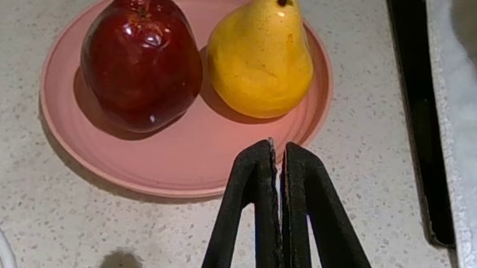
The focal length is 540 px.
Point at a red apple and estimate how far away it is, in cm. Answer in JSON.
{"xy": [141, 65], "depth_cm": 31.5}
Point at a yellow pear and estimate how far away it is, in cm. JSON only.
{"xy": [260, 61], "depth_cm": 33.3}
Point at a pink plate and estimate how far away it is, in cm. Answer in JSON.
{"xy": [171, 163], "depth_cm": 35.7}
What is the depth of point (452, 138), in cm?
36.5
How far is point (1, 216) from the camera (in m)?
0.34
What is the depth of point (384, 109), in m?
0.39
